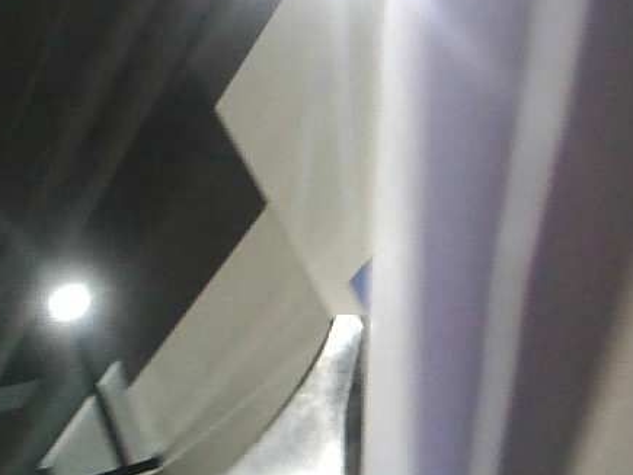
The spot at pixel (558,327) from the spot at pixel (508,44), distance?
Options: 20 mm | 11 mm | 6 mm | 34 mm
34 mm
The spot at pixel (354,394) from the spot at pixel (460,296), distance?
21 mm
The spot at pixel (387,267) from the spot at pixel (422,394), distance?
14 mm
